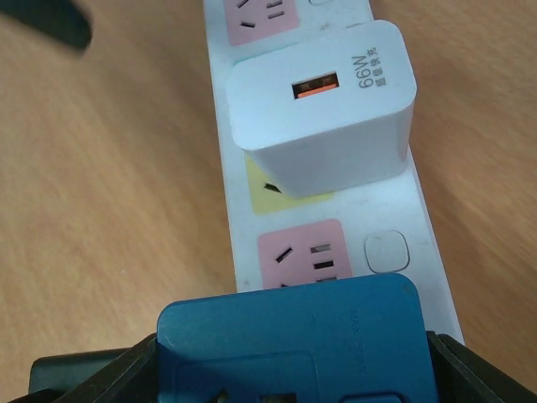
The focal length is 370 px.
[request] Is the white USB adapter too wide to fit between gripper fingers that open to 120 mm?
[reply] No.
[request] On screen, relative to the white USB adapter, is the long white power strip up or down?
[reply] Down.
[request] Up or down: where is the white USB adapter in the image relative to the blue plastic plug?
[reply] Up.
[request] is the blue plastic plug farther from the camera than the long white power strip or closer? one word please
[reply] Closer.
